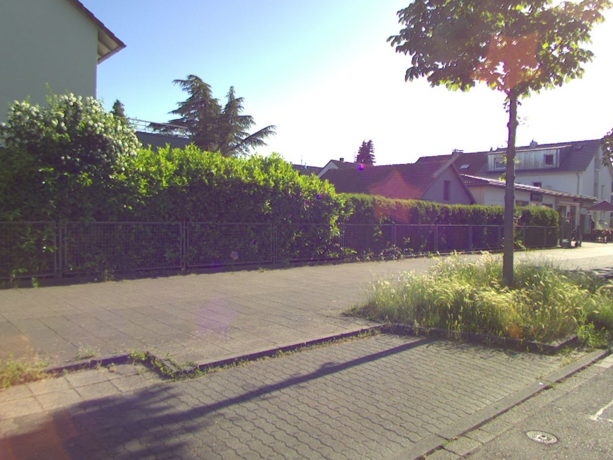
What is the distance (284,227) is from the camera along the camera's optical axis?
39.3 ft

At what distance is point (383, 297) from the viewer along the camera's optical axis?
6.99 m

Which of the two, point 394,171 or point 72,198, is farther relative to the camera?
point 394,171

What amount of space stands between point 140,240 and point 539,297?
7065 millimetres

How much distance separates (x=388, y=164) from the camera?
98.1 feet

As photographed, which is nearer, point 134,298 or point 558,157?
point 134,298

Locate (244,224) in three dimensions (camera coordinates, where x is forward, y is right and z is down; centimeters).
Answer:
(1117, -145, -12)

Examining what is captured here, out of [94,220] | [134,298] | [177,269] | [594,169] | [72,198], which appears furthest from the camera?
[594,169]

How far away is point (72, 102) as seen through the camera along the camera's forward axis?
8.27m

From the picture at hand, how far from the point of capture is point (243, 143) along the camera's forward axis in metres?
53.0

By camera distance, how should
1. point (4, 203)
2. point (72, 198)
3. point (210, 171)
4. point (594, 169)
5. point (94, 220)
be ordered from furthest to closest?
point (594, 169)
point (210, 171)
point (94, 220)
point (72, 198)
point (4, 203)

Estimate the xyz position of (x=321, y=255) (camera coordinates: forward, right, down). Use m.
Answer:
(13.04, 0.39, 0.66)

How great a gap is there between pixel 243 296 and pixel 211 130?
155 feet

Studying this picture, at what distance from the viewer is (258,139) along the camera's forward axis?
5277 centimetres

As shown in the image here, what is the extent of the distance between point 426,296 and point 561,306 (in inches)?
78.1

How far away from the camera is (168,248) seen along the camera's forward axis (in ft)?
31.7

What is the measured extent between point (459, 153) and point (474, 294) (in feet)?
198

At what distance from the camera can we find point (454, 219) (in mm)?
18230

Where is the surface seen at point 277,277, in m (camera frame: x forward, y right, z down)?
(9.90, -0.60, 0.93)

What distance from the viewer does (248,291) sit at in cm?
811

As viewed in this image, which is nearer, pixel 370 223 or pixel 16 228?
pixel 16 228

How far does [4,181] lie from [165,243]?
312 cm

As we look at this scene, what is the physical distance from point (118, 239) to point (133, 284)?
1216 mm
